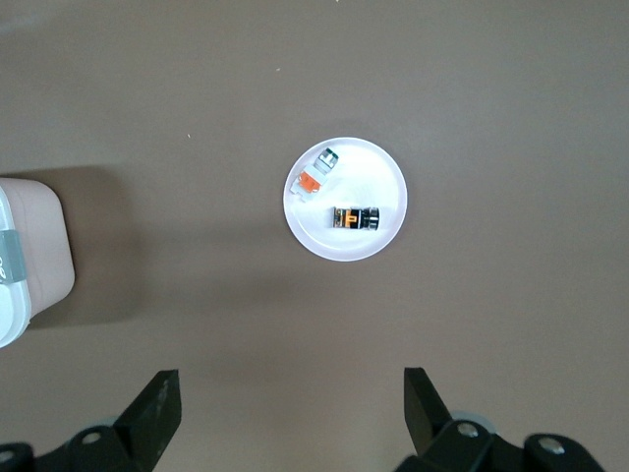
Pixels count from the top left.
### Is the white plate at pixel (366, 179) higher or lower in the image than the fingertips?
higher

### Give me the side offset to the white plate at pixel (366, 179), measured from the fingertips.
right by 0.089 m

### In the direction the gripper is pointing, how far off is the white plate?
0.424 m

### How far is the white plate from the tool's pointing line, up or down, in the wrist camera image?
up by 0.099 m

